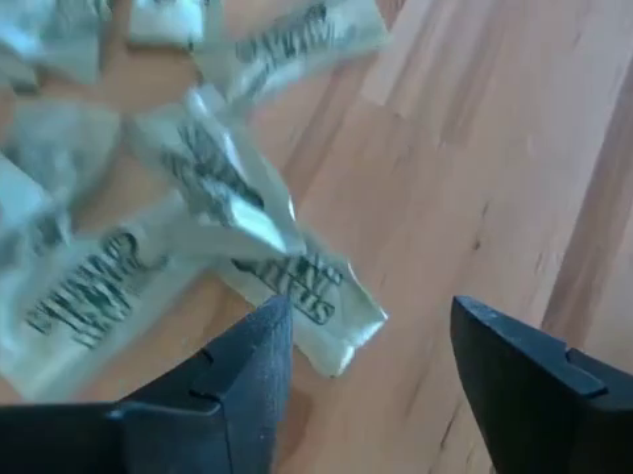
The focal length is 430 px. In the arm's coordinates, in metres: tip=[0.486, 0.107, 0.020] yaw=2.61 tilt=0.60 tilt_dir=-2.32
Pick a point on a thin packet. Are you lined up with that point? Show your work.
Thin packet: pixel (339, 316)
Where the gripper would land, going straight down: (363, 314)
Offset right in the image ≈ -0.007 m
Offset up in the image ≈ 0.000 m
Image right, in the arm's axes = (cos(yaw), sin(yaw)) = (cos(2.61), sin(2.61)) = (-0.862, 0.507)
Image up, in the arm's axes = (-sin(yaw), cos(yaw)) = (-0.507, -0.862)
Move = offset right * image right + offset up * image up = -0.007 * (-0.862, 0.507) + 0.000 * (-0.507, -0.862) = (0.006, -0.004) m
Goal = tip + move = (0.486, 0.107) + (0.006, -0.004) = (0.492, 0.103) m
Length of the move = sqrt(0.006^2 + (-0.004)^2) = 0.007 m
Lined up (within 0.02 m)? 0.007 < 0.02, so yes
